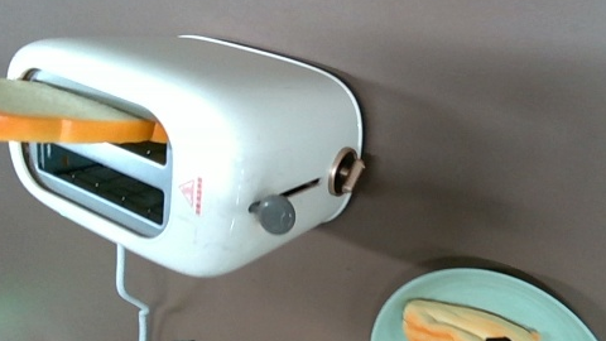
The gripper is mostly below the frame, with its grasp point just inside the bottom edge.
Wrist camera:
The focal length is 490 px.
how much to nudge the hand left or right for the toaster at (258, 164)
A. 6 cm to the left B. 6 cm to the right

A

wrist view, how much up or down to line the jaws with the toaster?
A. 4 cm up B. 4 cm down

A

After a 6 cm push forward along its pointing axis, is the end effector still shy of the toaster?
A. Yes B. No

A

